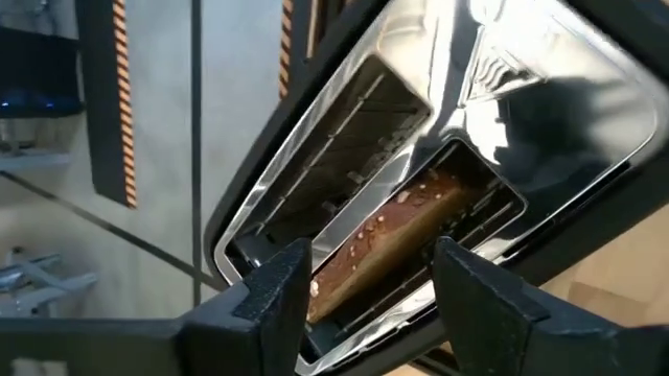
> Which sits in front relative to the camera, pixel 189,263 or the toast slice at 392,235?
the toast slice at 392,235
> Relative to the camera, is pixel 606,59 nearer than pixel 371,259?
yes
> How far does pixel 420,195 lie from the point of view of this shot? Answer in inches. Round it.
5 inches
